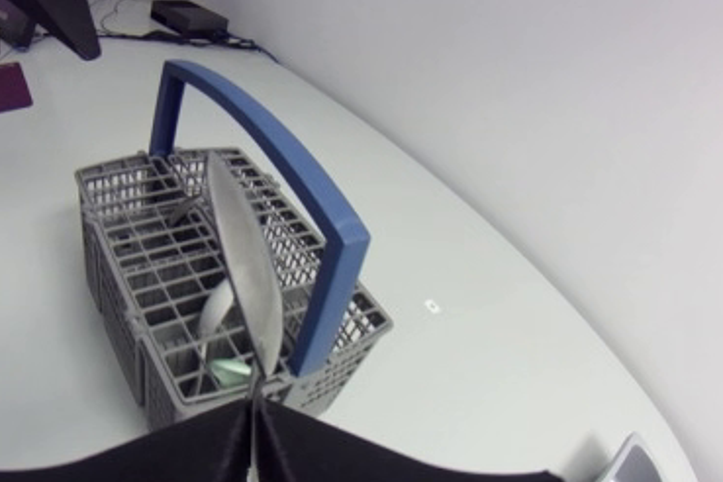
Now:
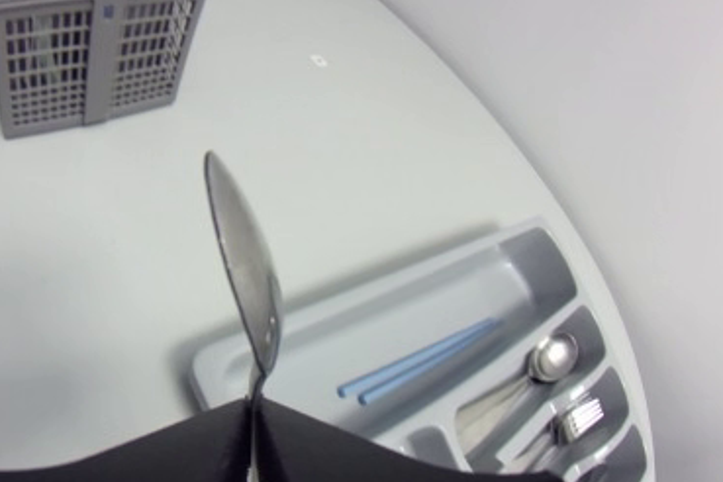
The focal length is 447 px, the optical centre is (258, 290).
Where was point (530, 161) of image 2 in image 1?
[608, 343]
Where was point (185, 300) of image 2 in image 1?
out of view
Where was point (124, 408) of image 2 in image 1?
out of view
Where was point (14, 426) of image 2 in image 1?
out of view
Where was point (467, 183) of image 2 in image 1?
[569, 405]
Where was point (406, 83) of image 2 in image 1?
[505, 304]
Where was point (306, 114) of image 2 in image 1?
[441, 386]
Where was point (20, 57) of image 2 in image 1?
hidden
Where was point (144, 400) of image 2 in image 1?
out of view
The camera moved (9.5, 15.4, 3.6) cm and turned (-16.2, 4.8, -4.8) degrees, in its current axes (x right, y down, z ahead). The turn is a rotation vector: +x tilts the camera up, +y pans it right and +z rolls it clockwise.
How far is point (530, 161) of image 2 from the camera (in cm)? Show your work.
Same point in image 1: (608, 343)
Lens distortion: too large to triangulate
Depth ≈ 53.8 cm
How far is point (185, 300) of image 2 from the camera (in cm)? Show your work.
Same point in image 1: out of view, so can't triangulate
Depth ≈ 27.5 cm
